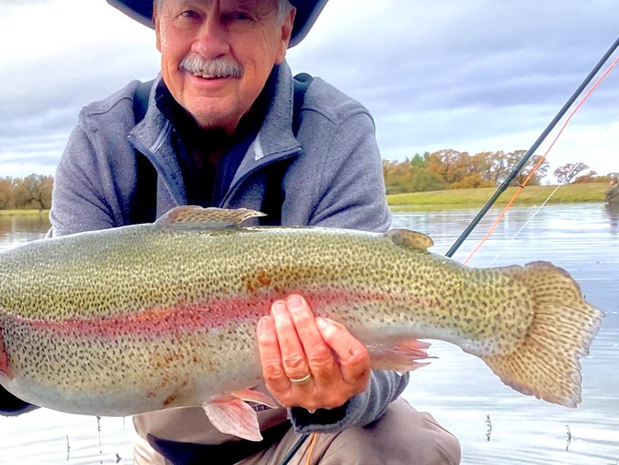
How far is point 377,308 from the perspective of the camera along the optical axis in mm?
2827

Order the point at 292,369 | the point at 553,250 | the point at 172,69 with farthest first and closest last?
the point at 553,250 → the point at 172,69 → the point at 292,369

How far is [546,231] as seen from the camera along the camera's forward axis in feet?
82.2

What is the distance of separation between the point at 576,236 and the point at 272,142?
20.4 metres

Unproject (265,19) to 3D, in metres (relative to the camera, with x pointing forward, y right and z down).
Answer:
(3.76, -0.22, -1.06)

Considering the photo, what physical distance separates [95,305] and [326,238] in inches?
36.9

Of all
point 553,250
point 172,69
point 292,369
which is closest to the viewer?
point 292,369

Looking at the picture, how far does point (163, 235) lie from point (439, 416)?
4070 millimetres

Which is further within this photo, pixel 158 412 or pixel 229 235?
pixel 158 412

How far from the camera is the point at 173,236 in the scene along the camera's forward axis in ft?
9.82

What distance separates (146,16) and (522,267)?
99.8 inches

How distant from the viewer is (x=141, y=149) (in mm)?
3707

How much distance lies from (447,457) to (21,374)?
6.23 ft

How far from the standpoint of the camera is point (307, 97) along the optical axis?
4.05 m

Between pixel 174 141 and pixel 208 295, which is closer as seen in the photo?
pixel 208 295

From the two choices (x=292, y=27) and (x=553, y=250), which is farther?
(x=553, y=250)

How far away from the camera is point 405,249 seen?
9.48 feet

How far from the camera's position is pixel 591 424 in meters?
6.01

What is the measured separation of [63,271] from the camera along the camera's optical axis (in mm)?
3015

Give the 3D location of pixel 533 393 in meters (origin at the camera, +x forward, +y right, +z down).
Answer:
(2.84, 0.81, 0.58)

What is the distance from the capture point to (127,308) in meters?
2.93

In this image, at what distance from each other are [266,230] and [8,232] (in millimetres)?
35086

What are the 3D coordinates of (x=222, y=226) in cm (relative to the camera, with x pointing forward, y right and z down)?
(301, -34, -2)
